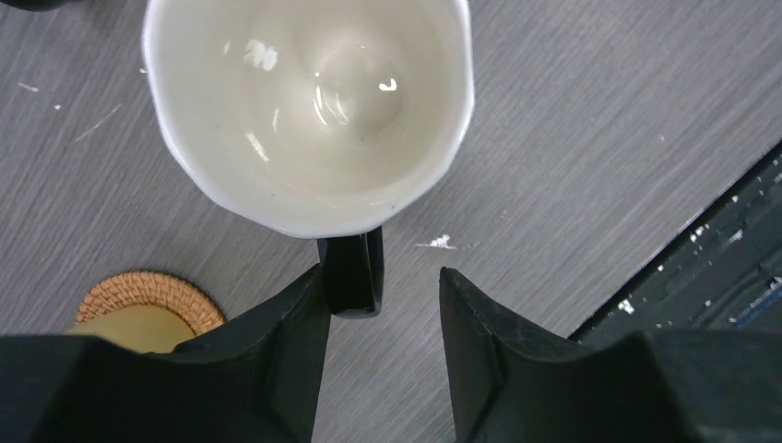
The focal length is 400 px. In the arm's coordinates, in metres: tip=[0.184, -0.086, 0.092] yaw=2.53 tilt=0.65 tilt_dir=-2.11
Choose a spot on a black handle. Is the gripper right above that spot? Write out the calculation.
Black handle: pixel (354, 288)
Where the gripper would land: (395, 222)
Offset right in the image ≈ -0.010 m
Offset up in the image ≈ -0.002 m
Image right, in the arm's axes = (cos(yaw), sin(yaw)) = (cos(2.53), sin(2.53)) = (-0.819, 0.574)
Image up, in the arm's axes = (-sin(yaw), cos(yaw)) = (-0.574, -0.819)
Move = offset right * image right + offset up * image up = -0.010 * (-0.819, 0.574) + (-0.002) * (-0.574, -0.819) = (0.009, -0.004) m
New position = tip + move = (0.184, -0.086) + (0.009, -0.004) = (0.193, -0.090) m
Length of the move = sqrt(0.009^2 + (-0.004)^2) = 0.010 m
Lined up (within 0.02 m)? 0.010 < 0.02, so yes
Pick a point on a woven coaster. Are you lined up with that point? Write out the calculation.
Woven coaster: pixel (139, 288)
Where the gripper would land: (395, 222)
Offset right in the image ≈ -0.156 m
Offset up in the image ≈ -0.041 m
Image right, in the arm's axes = (cos(yaw), sin(yaw)) = (cos(2.53), sin(2.53)) = (-0.819, 0.574)
Image up, in the arm's axes = (-sin(yaw), cos(yaw)) = (-0.574, -0.819)
Move = offset right * image right + offset up * image up = -0.156 * (-0.819, 0.574) + (-0.041) * (-0.574, -0.819) = (0.151, -0.056) m
New position = tip + move = (0.184, -0.086) + (0.151, -0.056) = (0.335, -0.142) m
Length of the move = sqrt(0.151^2 + (-0.056)^2) = 0.161 m
Lined up (within 0.02 m)? 0.161 >= 0.02, so no
